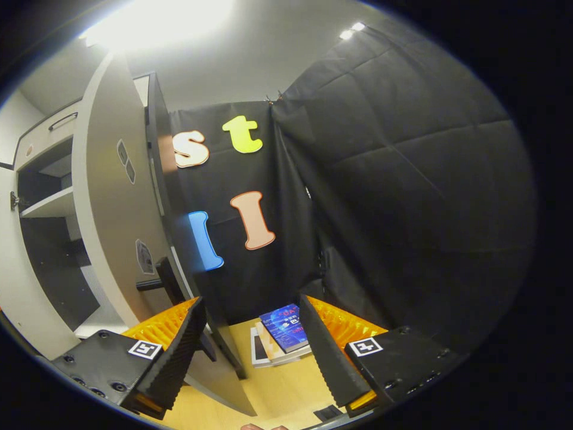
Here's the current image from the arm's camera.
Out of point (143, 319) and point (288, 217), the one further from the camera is point (288, 217).
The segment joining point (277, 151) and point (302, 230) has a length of 0.532 m.
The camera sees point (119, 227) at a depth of 0.115 m.
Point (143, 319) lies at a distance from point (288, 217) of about 0.952 m.
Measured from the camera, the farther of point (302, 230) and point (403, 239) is point (302, 230).
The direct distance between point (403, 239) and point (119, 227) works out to 0.688 m.
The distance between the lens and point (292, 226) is 1.032 m.
